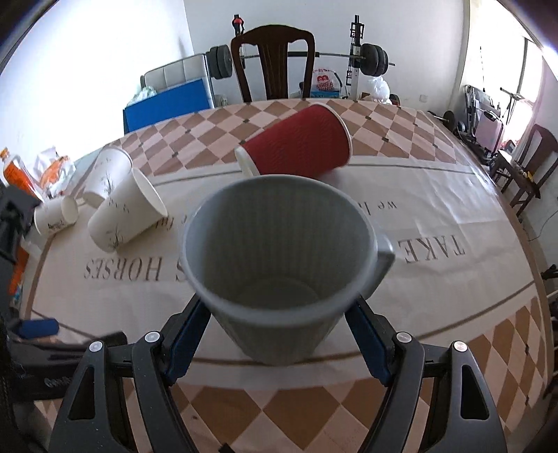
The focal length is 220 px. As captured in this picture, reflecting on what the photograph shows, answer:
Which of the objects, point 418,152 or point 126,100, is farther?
point 126,100

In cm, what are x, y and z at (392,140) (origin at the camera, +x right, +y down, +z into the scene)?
(20.5, -16.9, 31.2)

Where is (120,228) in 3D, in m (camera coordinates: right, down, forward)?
(-0.172, -0.009, 0.192)

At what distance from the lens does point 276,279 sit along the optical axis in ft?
0.518

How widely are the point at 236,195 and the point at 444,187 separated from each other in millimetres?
310

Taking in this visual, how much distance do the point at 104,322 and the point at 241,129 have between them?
36.6 cm

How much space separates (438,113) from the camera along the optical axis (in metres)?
1.862

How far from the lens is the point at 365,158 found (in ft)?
0.925

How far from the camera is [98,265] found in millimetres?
212

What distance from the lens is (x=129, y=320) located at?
6.79 inches

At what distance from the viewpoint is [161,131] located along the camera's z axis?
0.397 metres

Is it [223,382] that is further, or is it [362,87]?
[362,87]

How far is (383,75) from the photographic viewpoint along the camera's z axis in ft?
5.341

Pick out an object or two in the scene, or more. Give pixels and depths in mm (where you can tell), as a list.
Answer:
- barbell (369,57)
- red ribbed paper cup (300,143): 197 mm
- tablecloth (453,215): 215 mm
- dark wooden chair (271,59): 819 mm
- large white paper cup (122,213): 187 mm
- ribbed grey mug (283,264)

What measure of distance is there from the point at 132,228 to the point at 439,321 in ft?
1.095

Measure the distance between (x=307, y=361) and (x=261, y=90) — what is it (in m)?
2.348

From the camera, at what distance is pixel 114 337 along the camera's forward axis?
0.393ft

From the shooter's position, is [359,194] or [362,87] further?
[362,87]
